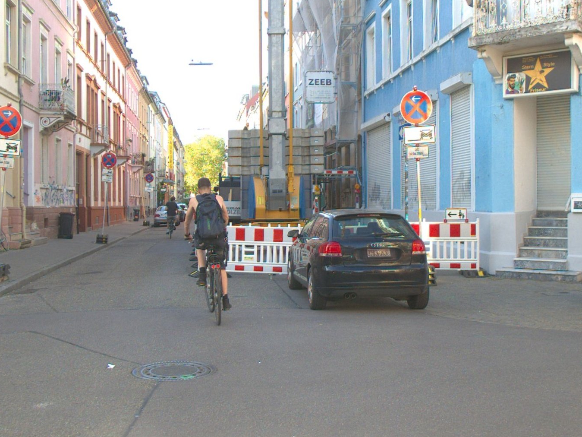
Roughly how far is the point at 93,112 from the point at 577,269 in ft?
98.6

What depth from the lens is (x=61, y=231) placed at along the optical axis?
28202mm

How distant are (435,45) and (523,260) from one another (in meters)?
6.26

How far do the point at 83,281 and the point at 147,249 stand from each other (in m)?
9.36

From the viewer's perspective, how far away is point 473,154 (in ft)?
49.8

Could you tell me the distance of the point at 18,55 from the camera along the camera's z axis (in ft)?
73.1

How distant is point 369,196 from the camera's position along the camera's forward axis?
25123mm

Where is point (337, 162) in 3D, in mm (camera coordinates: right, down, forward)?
(2065, -2388, 31221)

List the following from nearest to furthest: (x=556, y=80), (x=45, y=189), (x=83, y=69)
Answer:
(x=556, y=80), (x=45, y=189), (x=83, y=69)

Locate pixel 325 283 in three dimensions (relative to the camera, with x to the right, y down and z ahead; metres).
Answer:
(0.48, 0.87, 9.89)

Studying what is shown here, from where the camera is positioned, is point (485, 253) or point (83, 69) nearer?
point (485, 253)

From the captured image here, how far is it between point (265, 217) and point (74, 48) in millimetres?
15666

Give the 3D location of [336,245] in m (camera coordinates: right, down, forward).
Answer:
(0.64, 0.37, 9.90)

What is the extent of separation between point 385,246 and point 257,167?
13641 millimetres

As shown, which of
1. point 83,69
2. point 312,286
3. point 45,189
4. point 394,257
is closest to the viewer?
point 394,257

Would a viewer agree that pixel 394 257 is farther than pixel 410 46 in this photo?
No

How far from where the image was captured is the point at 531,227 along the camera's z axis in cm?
1437

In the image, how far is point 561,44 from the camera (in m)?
13.3

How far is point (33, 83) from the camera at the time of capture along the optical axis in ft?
78.1

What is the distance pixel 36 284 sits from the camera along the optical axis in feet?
47.2

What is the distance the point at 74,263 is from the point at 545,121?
1263cm

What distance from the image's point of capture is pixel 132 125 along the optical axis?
5707 cm

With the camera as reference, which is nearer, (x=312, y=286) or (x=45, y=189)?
(x=312, y=286)
